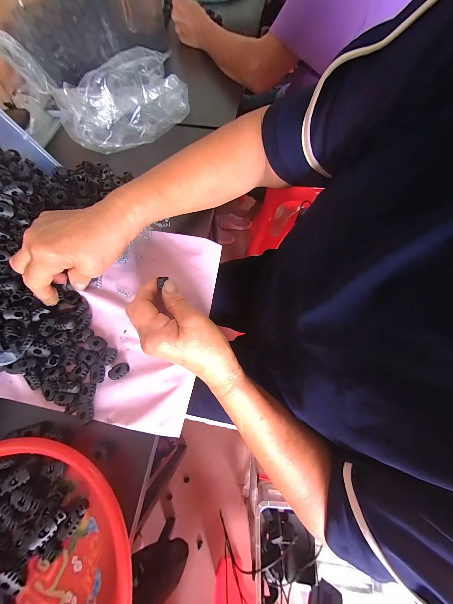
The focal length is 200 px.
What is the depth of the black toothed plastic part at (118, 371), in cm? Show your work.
Edges: (108, 377), (129, 365)
Physical span ≈ 2.9 cm
Apparent span = √((129 - 108)² + (377 - 365)²) = 24 px
Distance from the camera = focal length × physical span / apparent span = 200 × 2.9 / 24 = 24.2 cm
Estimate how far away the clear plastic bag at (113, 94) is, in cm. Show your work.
Edges: (69, 136), (176, 75)
Physical span ≈ 22.6 cm
Apparent span = √((176 - 69)² + (136 - 75)²) = 123 px
Distance from the camera = focal length × physical span / apparent span = 200 × 22.6 / 123 = 36.7 cm
